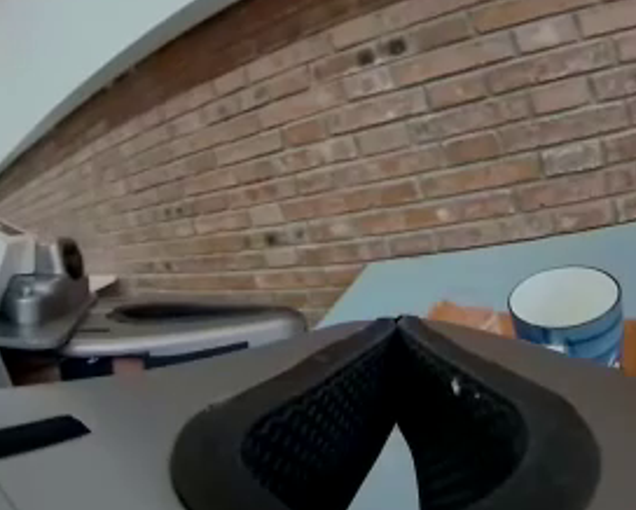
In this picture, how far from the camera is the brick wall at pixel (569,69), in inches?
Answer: Roughly 17.5 inches
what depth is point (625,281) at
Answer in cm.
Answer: Roughly 39.0 centimetres
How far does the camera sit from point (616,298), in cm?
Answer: Roughly 18.2 centimetres
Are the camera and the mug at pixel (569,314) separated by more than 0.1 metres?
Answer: Yes
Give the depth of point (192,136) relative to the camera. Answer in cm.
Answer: Roughly 94.5 centimetres
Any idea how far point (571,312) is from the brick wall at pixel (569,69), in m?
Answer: Roughly 0.500 metres
